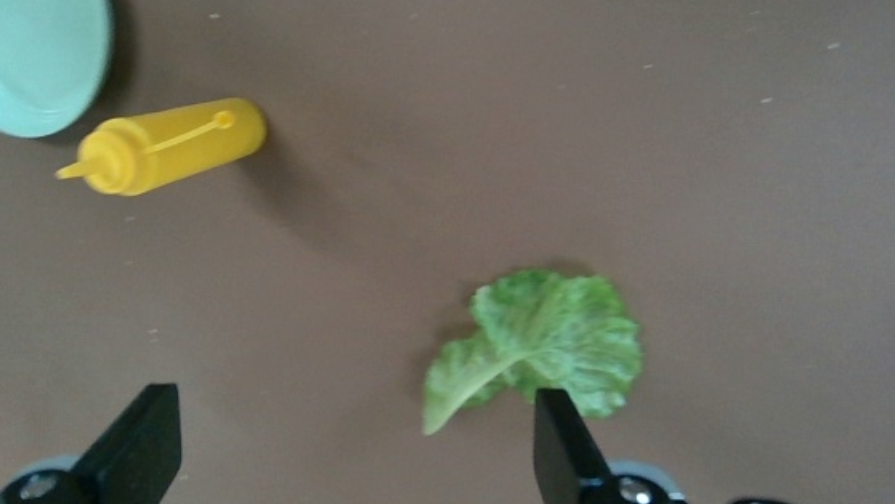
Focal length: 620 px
If y counts upward from the bottom of the image, does min(y of the yellow squeeze bottle at pixel (x=133, y=156), y of the lettuce) equal the y of the yellow squeeze bottle at pixel (x=133, y=156)? Answer: no
To narrow the gap between the yellow squeeze bottle at pixel (x=133, y=156) and the lettuce by nudging only the lettuce, which side of the lettuce do you touch, right or left, in the camera's view? Answer: right
Viewing this photo on a small screen that starts at the top and scrolls down, which of the lettuce or the yellow squeeze bottle at pixel (x=133, y=156) comes into view last? Answer: the lettuce
Does a push to the left in the image carry the yellow squeeze bottle at pixel (x=133, y=156) toward or away from the lettuce? Answer: away from
